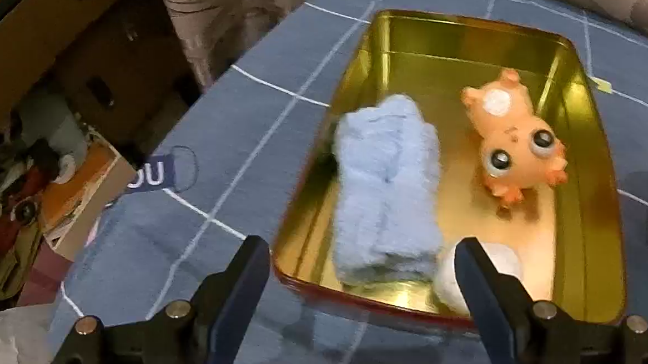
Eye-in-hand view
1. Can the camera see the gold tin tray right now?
Yep
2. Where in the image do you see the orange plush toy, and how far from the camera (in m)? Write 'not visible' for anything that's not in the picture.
(518, 148), 0.188 m
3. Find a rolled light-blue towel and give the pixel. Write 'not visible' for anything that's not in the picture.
(386, 194)
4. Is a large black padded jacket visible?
Nope
